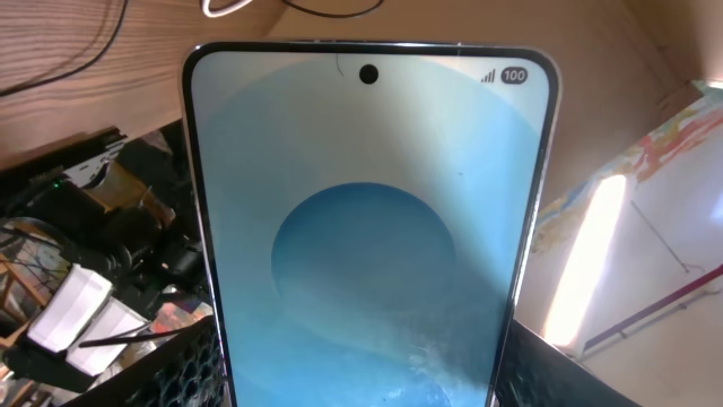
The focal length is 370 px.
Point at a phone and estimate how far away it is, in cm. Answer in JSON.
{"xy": [367, 143], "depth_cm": 7.4}
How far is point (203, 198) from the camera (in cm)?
7.7
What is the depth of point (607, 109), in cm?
79.3
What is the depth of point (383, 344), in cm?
9.0
